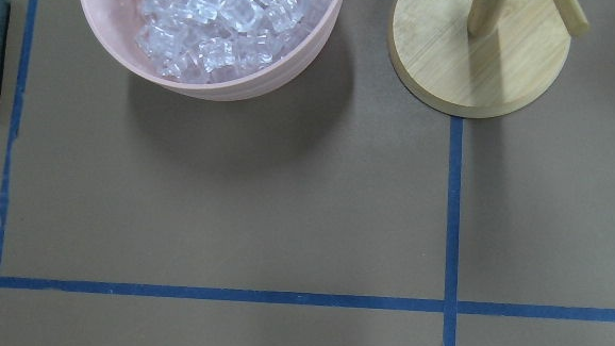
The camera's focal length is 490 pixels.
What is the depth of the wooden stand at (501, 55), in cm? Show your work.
Real size ≈ 14.3 cm
Endpoints: (391, 55), (566, 55)
Size in the image = 566 - 391 = 175 px
Depth = focal length · real size / size in the image = 490 · 14.3 / 175 = 40.0 cm
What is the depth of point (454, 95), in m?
0.406
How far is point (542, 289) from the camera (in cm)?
39.3
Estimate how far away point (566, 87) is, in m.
0.410
